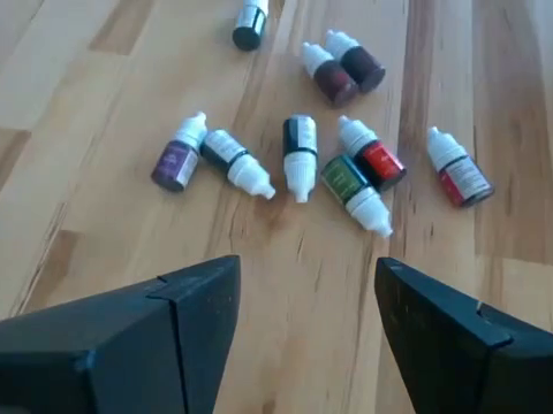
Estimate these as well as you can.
Find the left/right offset of the outlier bottle @ 226,154 relative to the tips of the gripper. Tell me briefly.
For the outlier bottle @ 226,154: 38 millimeters left.

With 200 millimeters more along my pointing direction, would I still be short of the outlier bottle @ 226,154?
No.

Compared with the jaws, is the dark bottle @ 172,173 on the left or the right? Tell me briefly.
I'm going with left.

Give me the in-plane correction for aiming the gripper at the white cap @ 446,150. Tell me briefly.
Shift 80 millimeters right and 15 millimeters up.

Can you tell how far the dark bottle @ 172,173 is from the camera? Tell me briefly.
Depth: 196 millimeters.

Approach-axis distance from fingertips to the white cap @ 446,150, please. Tell me briefly.
That'd be 104 millimeters.

